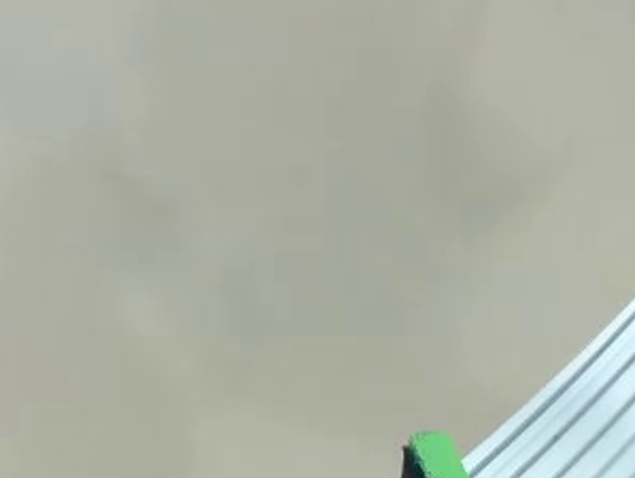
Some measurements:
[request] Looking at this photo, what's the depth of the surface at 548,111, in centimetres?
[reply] Looks like 59.8 cm.
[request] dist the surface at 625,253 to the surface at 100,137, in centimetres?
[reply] It's about 41.6 cm.
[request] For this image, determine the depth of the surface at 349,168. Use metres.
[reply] 0.571 m.
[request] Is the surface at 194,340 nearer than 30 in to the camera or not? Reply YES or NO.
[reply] YES
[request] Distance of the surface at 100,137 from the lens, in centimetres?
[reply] 55.6 cm.
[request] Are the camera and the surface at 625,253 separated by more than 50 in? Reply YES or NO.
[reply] NO
